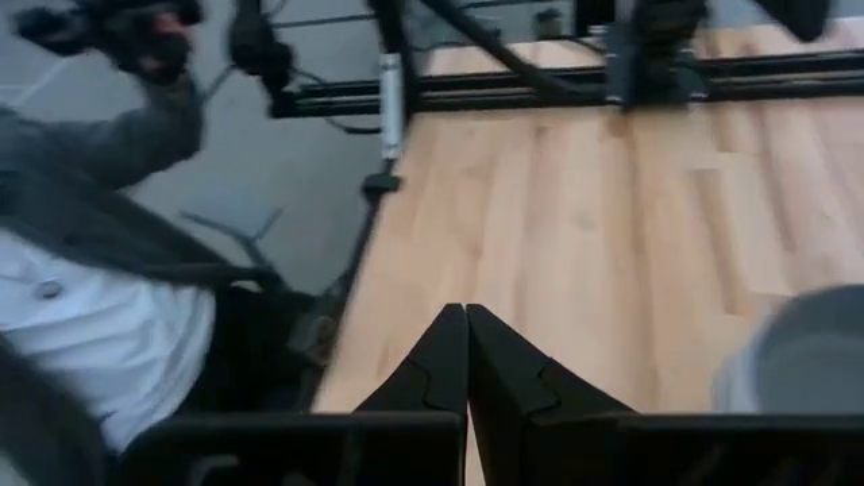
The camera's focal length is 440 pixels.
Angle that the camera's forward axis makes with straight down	38°
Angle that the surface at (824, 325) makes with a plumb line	18°
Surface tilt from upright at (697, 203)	90°
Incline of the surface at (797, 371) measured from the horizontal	33°
